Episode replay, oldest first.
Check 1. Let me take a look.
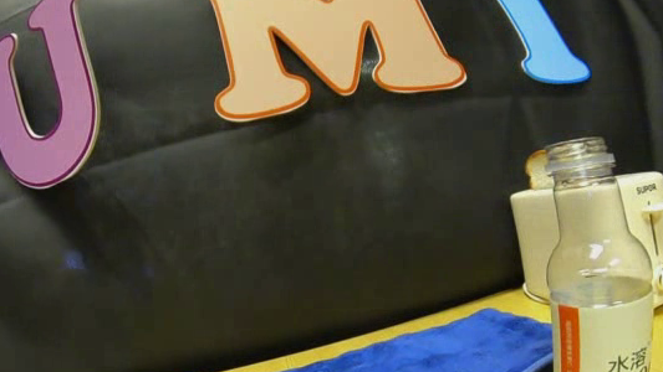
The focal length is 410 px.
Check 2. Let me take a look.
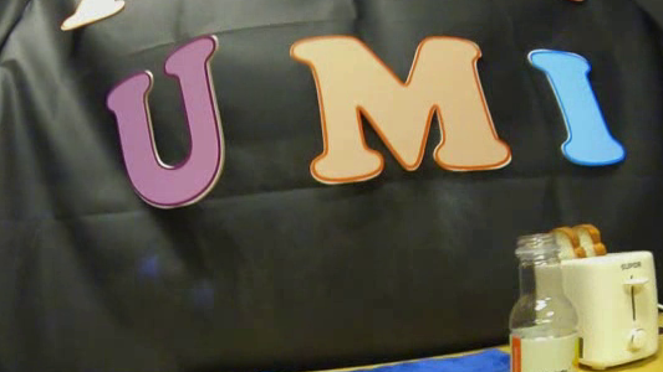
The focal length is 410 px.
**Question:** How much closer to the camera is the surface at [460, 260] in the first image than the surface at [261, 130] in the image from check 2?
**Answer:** 13.7 cm.

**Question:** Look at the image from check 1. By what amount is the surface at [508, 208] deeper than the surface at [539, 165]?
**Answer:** 9.9 cm.

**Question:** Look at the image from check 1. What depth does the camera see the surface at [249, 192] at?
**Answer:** 48.1 cm.

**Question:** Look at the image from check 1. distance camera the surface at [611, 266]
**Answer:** 15.7 cm.

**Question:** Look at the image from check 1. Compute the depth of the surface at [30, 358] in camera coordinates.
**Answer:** 39.6 cm.

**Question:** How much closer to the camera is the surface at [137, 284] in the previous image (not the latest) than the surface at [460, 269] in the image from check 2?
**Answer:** 17.2 cm.

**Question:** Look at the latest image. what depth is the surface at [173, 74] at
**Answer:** 62.2 cm.

